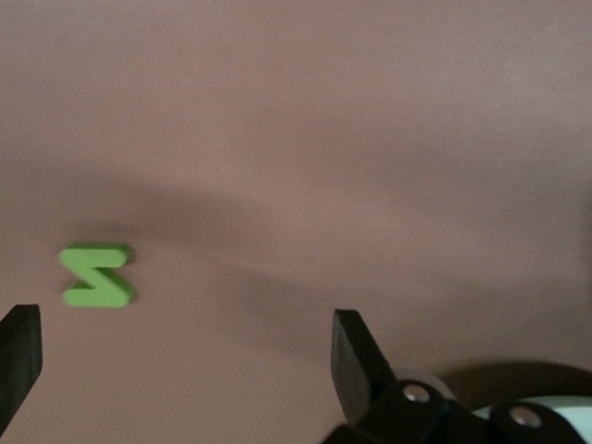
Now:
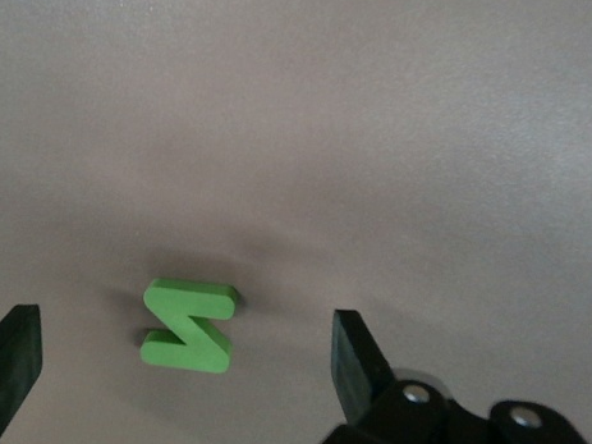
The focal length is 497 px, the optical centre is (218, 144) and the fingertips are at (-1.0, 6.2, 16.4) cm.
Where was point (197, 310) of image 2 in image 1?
[99, 263]
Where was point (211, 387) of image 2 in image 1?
[116, 317]
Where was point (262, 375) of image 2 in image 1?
[156, 305]
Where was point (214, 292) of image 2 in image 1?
[110, 248]
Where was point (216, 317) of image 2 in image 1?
[113, 266]
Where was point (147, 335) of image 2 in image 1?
[67, 285]
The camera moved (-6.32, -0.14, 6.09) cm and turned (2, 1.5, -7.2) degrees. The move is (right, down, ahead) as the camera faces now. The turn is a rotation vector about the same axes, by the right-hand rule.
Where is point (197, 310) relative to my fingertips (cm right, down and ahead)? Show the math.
Same point in image 1: (99, 263)
Lens distortion: small
With the camera's turn undone = (99, 263) rotated by (-2, -1.5, 7.2) degrees = (69, 265)
Shift in x = 69 - 197 = -128 px
Pixels from centre = 69 - 218 = -149 px
Depth = (focal length * move right - pixels from centre * move ahead) / shift = (497 * (-6.32) - (-149) * 6.09) / (-128) = (-3141.04 - (-907.41)) / (-128) = -2233.63 / (-128) = 17.5 cm
Right of the camera = (x - centre x) * depth / focal length = (197 - 218) * 17.5 / 497 = -0.7 cm
Down from the camera = (y - centre y) * depth / focal length = (310 - 144) * 17.5 / 497 = 5.8 cm
Offset = (right, down, depth) - fingertips = (-0.7, 5.8, 17.5) - (-1.0, 6.2, 16.4) = (0.3, -0.4, 1.1) cm
Would the fingertips close on that exact spot? maybe
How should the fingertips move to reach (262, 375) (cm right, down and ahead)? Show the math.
Same point in image 1: (156, 305)
Lens distortion: small
With the camera's turn undone = (156, 305) rotated by (-2, -1.5, 7.2) degrees = (121, 315)
Shift in x = 121 - 262 = -141 px
Pixels from centre = 121 - 218 = -97 px
Depth = (focal length * move right - pixels from centre * move ahead) / shift = (497 * (-6.32) - (-97) * 6.09) / (-141) = (-3141.04 - (-590.73)) / (-141) = -2550.31 / (-141) = 18.1 cm
Right of the camera = (x - centre x) * depth / focal length = (262 - 218) * 18.1 / 497 = 1.6 cm
Down from the camera = (y - centre y) * depth / focal length = (375 - 144) * 18.1 / 497 = 8.4 cm
Offset = (right, down, depth) - fingertips = (1.6, 8.4, 18.1) - (-1.0, 6.2, 16.4) = (2.6, 2.2, 1.7) cm
Would the fingertips close on that exact spot? no
